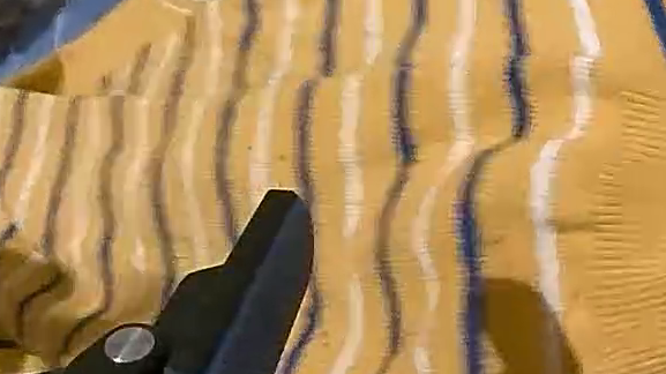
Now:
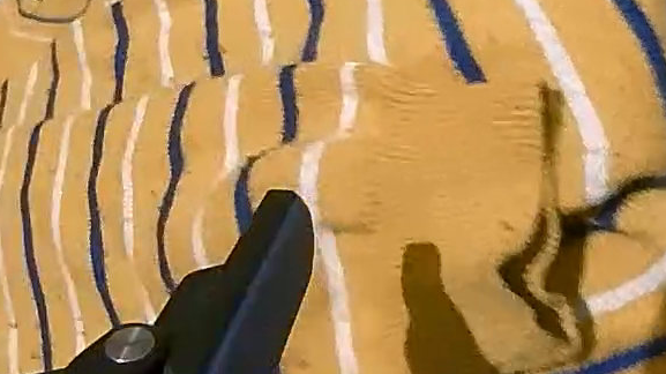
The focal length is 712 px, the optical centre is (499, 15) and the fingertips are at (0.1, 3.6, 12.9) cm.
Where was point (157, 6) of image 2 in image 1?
out of view
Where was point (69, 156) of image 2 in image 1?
[196, 122]
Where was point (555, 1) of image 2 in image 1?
[616, 44]
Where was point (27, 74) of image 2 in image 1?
[166, 41]
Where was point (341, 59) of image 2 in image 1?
[430, 72]
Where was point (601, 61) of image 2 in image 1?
[645, 104]
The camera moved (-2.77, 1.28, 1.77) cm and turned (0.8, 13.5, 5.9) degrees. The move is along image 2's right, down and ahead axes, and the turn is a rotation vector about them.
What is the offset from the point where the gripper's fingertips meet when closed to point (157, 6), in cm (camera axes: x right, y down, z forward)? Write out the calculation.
Same point in image 1: out of view, so can't triangulate
Depth by eye: about 25.4 cm
Right of the camera: about -13.3 cm
Down from the camera: about -0.3 cm
From the fingertips = (right, down, depth) - fingertips = (-13.3, -0.3, 25.4) - (0.1, 3.6, 12.9) = (-13.4, -3.9, 12.5) cm
If I closed now, would that point be between the fingertips? no
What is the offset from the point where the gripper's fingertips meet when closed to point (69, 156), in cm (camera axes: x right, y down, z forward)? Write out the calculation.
Same point in image 1: (196, 122)
Lens distortion: too large to triangulate
Depth by eye: about 21.5 cm
Right of the camera: about -15.2 cm
Down from the camera: about 5.0 cm
From the fingertips = (right, down, depth) - fingertips = (-15.2, 5.0, 21.5) - (0.1, 3.6, 12.9) = (-15.3, 1.4, 8.6) cm
If I closed now, would that point be between the fingertips? no
